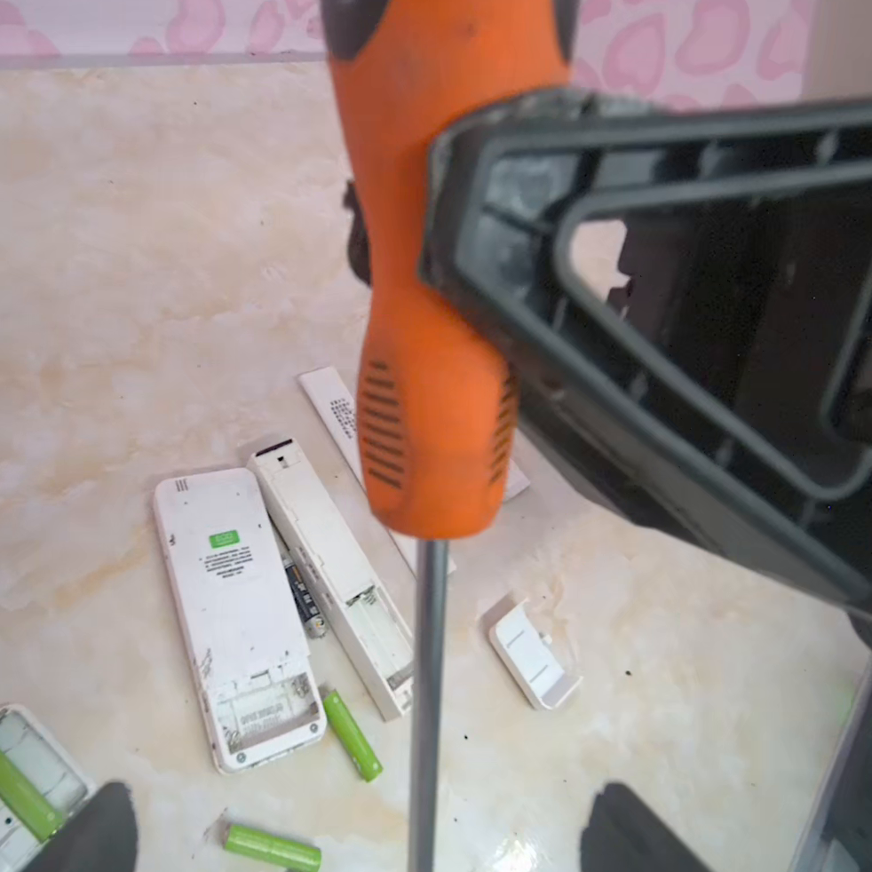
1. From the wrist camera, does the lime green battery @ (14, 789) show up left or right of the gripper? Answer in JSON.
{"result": "left"}
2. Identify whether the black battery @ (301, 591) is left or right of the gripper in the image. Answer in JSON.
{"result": "left"}
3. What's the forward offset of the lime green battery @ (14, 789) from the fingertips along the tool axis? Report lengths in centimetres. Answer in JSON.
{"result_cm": 9.5}
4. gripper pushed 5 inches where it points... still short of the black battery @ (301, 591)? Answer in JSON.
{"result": true}
